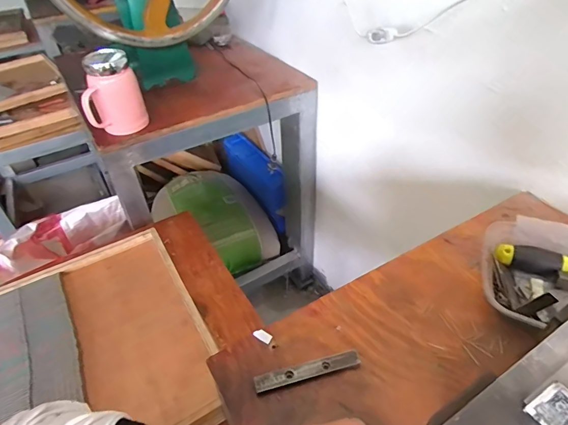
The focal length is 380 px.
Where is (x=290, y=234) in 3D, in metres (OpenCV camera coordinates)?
(0.021, 0.072, 1.274)

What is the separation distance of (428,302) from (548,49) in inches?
13.94

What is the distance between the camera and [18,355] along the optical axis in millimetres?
593

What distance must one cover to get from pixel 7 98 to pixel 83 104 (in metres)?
0.750

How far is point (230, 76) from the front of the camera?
90.7 cm

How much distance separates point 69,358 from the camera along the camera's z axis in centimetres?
59.4

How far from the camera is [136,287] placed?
26.95 inches

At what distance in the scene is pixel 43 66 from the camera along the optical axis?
139.4cm

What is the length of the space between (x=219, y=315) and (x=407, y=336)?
1.239 feet

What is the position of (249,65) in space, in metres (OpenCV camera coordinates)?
(-0.094, -0.395, 1.033)

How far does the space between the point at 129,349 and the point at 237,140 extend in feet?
2.930

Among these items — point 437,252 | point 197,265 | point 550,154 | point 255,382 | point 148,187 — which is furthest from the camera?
point 148,187

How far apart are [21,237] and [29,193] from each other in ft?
3.070

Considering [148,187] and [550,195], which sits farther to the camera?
[148,187]

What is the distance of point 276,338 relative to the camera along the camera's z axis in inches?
15.71

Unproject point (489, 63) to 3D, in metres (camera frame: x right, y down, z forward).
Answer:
(0.301, -0.219, 0.564)

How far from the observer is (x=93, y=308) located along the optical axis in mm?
649

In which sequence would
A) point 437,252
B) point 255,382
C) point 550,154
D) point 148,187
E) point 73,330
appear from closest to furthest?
point 255,382 < point 437,252 < point 550,154 < point 73,330 < point 148,187

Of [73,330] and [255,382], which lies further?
[73,330]

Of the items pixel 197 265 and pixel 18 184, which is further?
pixel 18 184

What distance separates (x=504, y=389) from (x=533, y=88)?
44.2cm

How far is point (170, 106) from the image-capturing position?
0.822 m

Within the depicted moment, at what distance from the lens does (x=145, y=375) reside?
572mm
